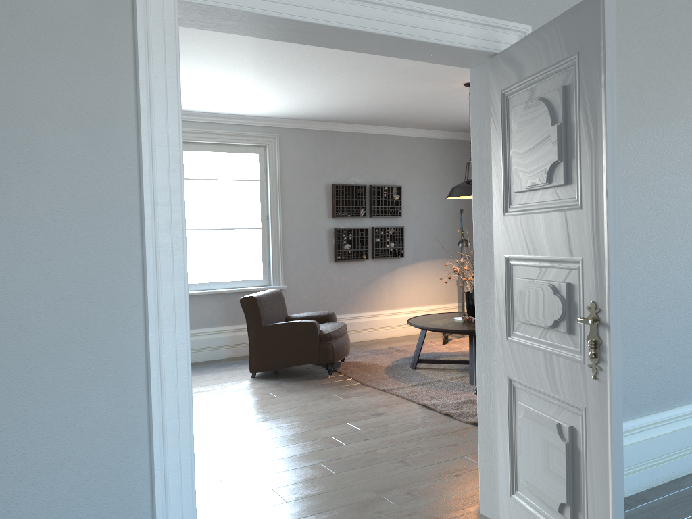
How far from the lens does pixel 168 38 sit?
1867 millimetres

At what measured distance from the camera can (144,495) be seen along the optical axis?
6.11 feet

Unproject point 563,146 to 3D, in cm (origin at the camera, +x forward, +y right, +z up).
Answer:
(210, 76, 38)

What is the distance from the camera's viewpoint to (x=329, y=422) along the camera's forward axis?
4.28 m

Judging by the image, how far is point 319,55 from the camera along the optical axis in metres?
4.68

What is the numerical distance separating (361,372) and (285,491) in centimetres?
270

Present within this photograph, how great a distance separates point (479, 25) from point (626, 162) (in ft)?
3.59

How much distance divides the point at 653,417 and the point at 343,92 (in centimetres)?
403

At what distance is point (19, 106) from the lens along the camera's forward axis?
5.53 ft

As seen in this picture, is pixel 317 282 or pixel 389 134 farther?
pixel 389 134

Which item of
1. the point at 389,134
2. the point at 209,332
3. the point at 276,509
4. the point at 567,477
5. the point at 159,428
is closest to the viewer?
the point at 159,428

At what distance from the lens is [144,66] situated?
5.95ft

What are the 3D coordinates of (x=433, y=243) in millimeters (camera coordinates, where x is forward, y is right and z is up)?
(8216, 1200, 164)

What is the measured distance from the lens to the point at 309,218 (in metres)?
7.29

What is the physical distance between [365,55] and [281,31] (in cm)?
266

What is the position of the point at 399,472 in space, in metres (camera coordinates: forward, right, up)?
(3.32, 0.30, -1.20)

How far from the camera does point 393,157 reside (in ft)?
25.9

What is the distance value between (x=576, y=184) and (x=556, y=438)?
92 centimetres

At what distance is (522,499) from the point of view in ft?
8.14

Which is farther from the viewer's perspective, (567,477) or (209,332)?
(209,332)

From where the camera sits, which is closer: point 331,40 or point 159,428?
point 159,428

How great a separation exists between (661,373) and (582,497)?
1.35m

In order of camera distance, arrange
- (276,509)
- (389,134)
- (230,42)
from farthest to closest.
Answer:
(389,134) > (230,42) > (276,509)
